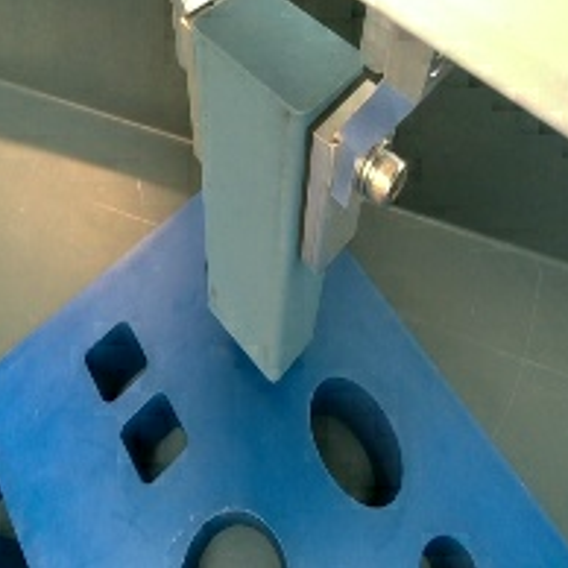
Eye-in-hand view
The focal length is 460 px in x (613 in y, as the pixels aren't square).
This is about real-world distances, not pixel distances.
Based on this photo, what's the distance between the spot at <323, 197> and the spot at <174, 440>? 16.0 centimeters
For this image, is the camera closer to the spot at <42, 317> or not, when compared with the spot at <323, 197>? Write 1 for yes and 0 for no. 0
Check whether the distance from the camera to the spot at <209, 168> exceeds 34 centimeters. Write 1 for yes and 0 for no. 0
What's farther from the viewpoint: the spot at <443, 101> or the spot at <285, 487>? The spot at <443, 101>
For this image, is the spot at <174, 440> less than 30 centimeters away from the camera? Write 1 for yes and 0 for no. 1
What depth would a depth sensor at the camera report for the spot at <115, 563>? 17.5 centimeters
